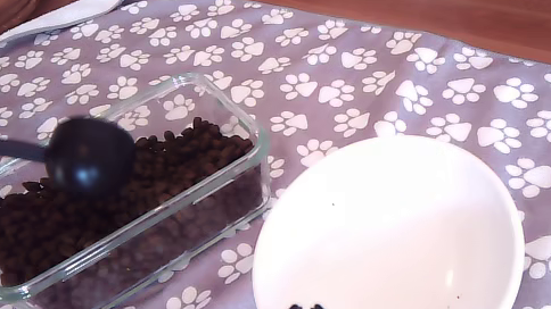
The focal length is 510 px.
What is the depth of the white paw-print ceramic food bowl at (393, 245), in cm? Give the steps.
True span ≈ 13.0 cm
Edge pixels: (279, 198), (510, 308)
Apparent span = √((510 - 279)² + (308 - 198)²) = 256 px
Depth = focal length · true span / apparent span = 510 · 13.0 / 256 = 25.9 cm
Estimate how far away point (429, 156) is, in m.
0.263
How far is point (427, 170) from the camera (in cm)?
26.6
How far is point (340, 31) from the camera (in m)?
0.501
